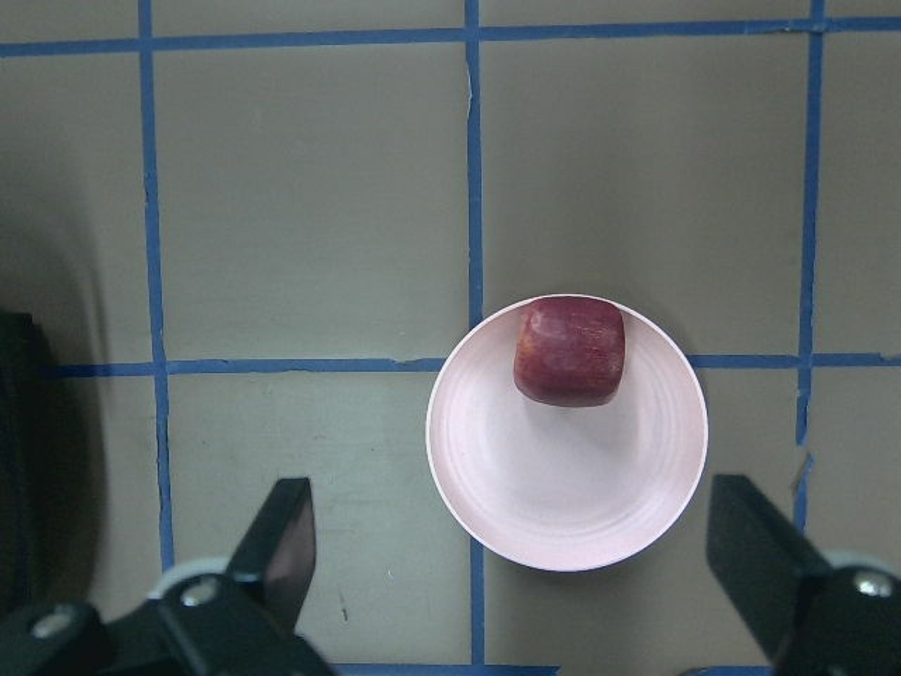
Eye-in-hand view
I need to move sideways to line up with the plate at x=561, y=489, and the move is 2 in to the right.
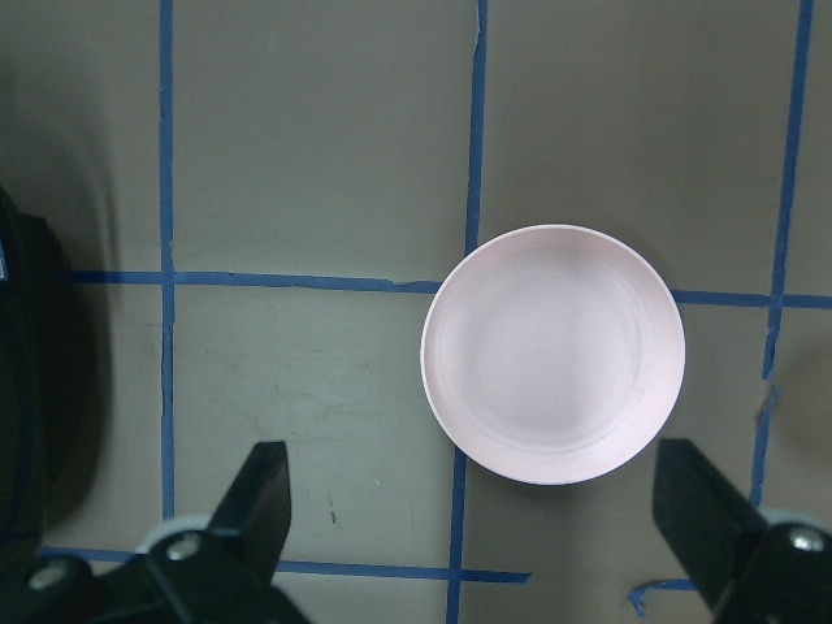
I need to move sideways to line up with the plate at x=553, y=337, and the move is 3 in to the right.
